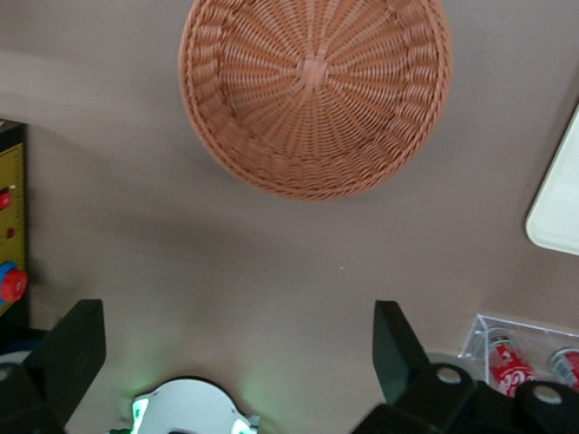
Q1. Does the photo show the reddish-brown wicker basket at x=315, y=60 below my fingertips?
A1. no

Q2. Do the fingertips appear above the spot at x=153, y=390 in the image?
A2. yes

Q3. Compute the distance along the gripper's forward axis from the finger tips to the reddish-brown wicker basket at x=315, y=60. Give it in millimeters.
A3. 392 mm

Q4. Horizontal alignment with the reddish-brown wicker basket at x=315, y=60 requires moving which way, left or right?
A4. right

